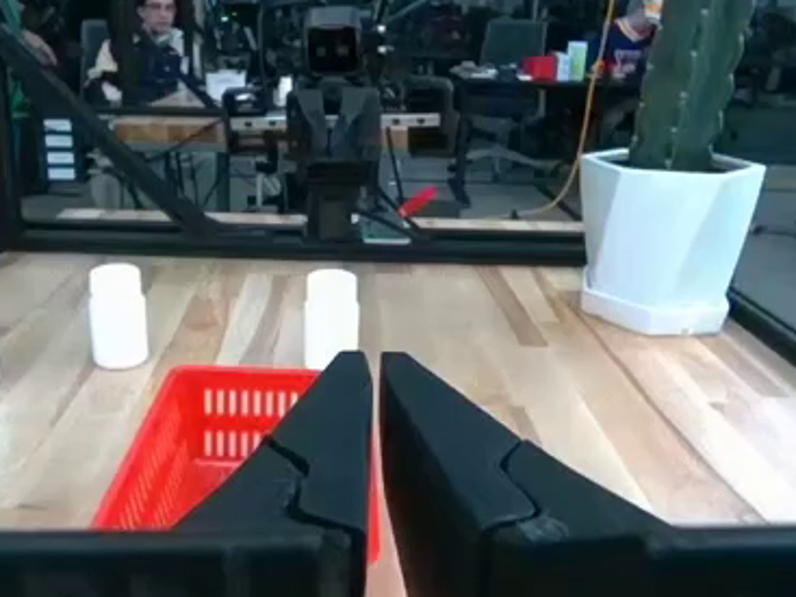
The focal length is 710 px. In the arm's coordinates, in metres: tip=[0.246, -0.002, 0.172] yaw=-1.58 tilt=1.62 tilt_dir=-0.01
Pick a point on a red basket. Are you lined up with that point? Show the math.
Red basket: at (222, 404)
Going straight down, the gripper lands: below the image
Error right in the image ~ -0.069 m
Error up in the image ~ 0.270 m
Image right, in the arm's axes = (cos(yaw), sin(yaw)) = (cos(-1.58), sin(-1.58)) = (-0.009, -1.000)
Image up, in the arm's axes = (-sin(yaw), cos(yaw)) = (1.000, -0.009)
Move = error right * image right + error up * image up = -0.069 * (-0.009, -1.000) + 0.270 * (1.000, -0.009) = (0.271, 0.067) m
Target = tip + move = (0.246, -0.002) + (0.271, 0.067) = (0.517, 0.065) m
Length of the move = sqrt(0.271**2 + 0.067**2) = 0.279 m
Lined up (within 0.02 m)? 0.279 >= 0.02, so no
